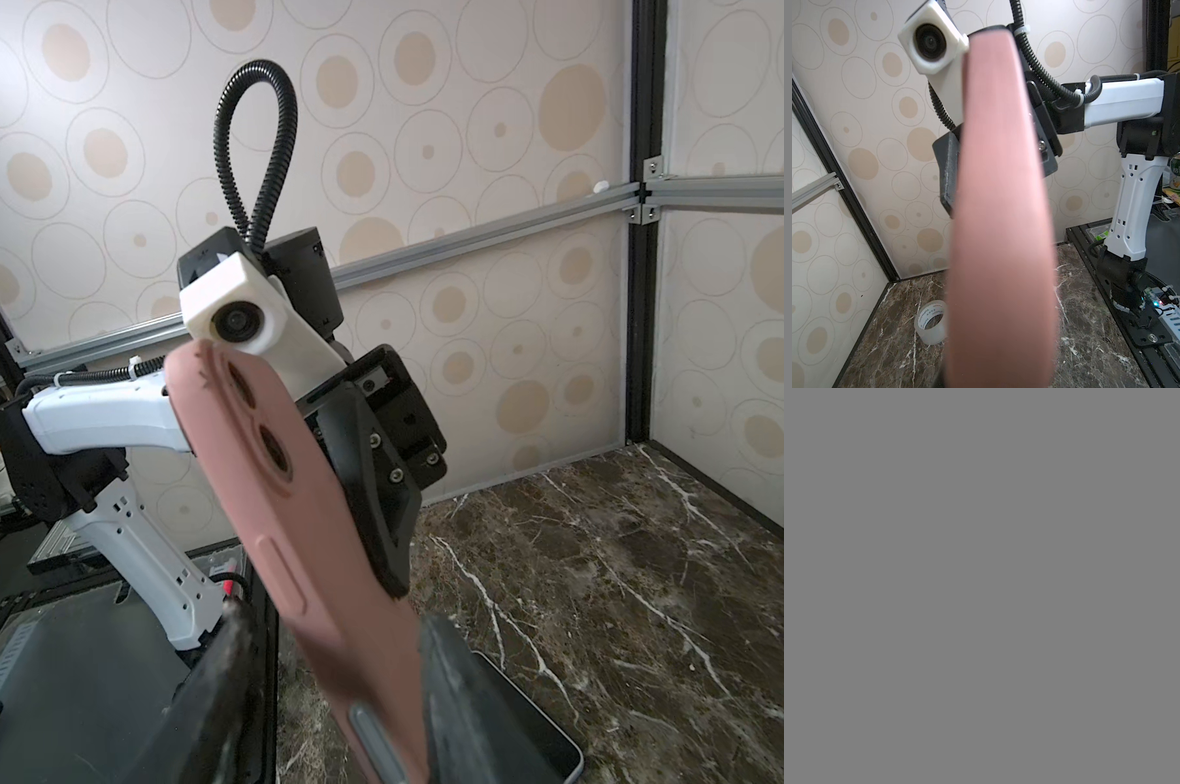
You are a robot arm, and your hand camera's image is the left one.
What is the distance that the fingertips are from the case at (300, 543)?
Around 0.020 m, I'd say.
